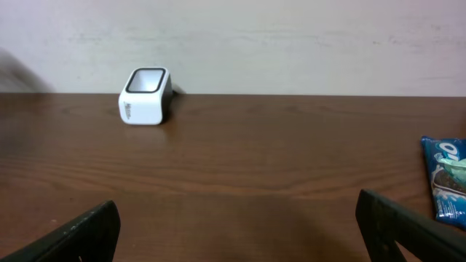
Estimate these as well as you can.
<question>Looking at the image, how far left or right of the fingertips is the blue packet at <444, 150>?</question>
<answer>0.320 meters right</answer>
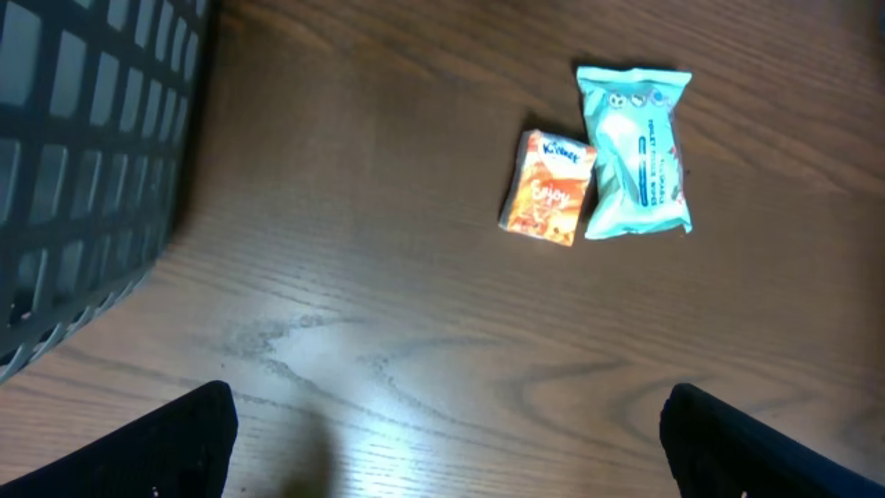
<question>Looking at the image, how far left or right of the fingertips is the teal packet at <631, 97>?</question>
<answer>0.128 meters right</answer>
